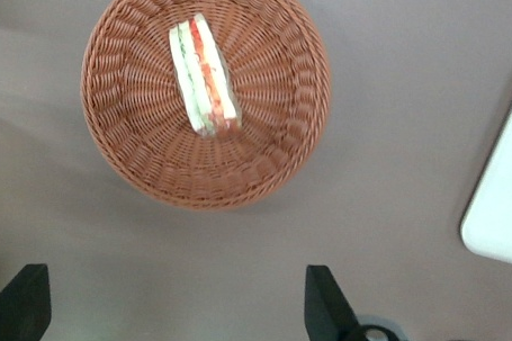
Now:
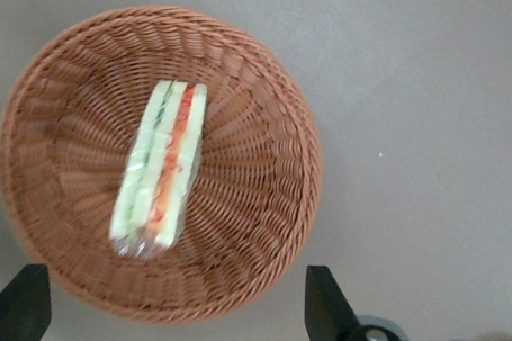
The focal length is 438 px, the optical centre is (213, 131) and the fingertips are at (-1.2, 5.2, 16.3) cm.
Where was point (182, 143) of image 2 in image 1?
[206, 54]
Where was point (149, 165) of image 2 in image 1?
[193, 79]
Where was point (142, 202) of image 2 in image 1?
[202, 99]
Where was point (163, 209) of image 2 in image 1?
[218, 96]
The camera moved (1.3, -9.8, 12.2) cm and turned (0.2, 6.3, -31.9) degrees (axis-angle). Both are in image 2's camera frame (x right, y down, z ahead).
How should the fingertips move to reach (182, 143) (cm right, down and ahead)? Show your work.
Match in image 1: (206, 54)
Lens distortion: small
With the camera's turn undone = (206, 54) rotated by (-0.2, -6.3, 31.9) degrees = (202, 50)
Shift in y = 50 - 143 = -93 px
Pixels from centre = 50 - 131 = -81 px
Depth = (focal length * move down - pixels from centre * move ahead) / shift = (438 * (-9.8) - (-81) * 12.2) / (-93) = (-4292.4 - (-988.2)) / (-93) = -3304.2 / (-93) = 35.5 cm
Right of the camera = (x - centre x) * depth / focal length = (182 - 213) * 35.5 / 438 = -2.5 cm
Down from the camera = (y - centre y) * depth / focal length = (143 - 131) * 35.5 / 438 = 1.0 cm
From the fingertips = (right, down, depth) - fingertips = (-2.5, 1.0, 35.5) - (-1.2, 5.2, 16.3) = (-1.3, -4.2, 19.2) cm
Would the fingertips close on that exact spot? no
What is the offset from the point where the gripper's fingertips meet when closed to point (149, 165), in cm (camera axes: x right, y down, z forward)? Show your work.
Match in image 1: (193, 79)
Lens distortion: small
With the camera's turn undone = (193, 79) rotated by (-0.2, -6.3, 31.9) degrees = (177, 64)
Shift in y = 64 - 165 = -101 px
Pixels from centre = 64 - 131 = -67 px
Depth = (focal length * move down - pixels from centre * move ahead) / shift = (438 * (-9.8) - (-67) * 12.2) / (-101) = (-4292.4 - (-817.4)) / (-101) = -3475 / (-101) = 34.4 cm
Right of the camera = (x - centre x) * depth / focal length = (149 - 213) * 34.4 / 438 = -5.0 cm
Down from the camera = (y - centre y) * depth / focal length = (165 - 131) * 34.4 / 438 = 2.7 cm
From the fingertips = (right, down, depth) - fingertips = (-5.0, 2.7, 34.4) - (-1.2, 5.2, 16.3) = (-3.8, -2.5, 18.1) cm
Would the fingertips close on that exact spot? no
